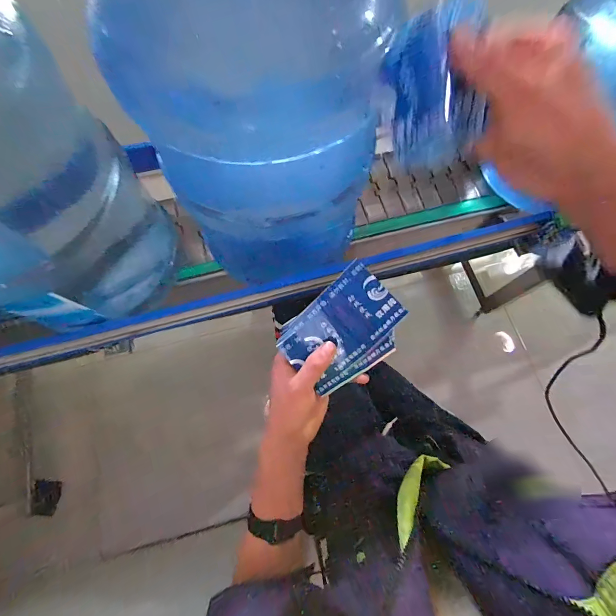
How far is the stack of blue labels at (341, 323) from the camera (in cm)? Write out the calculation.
Endpoints: (297, 370), (387, 289)
True size ≈ 12.5 cm
Apparent size = sqrt((387 - 297)^2 + (370 - 289)^2) = 121 px
Focal length ≈ 310 px
Distance from the camera = focal length * true size / apparent size = 310 * 12.5 / 121 = 32.0 cm
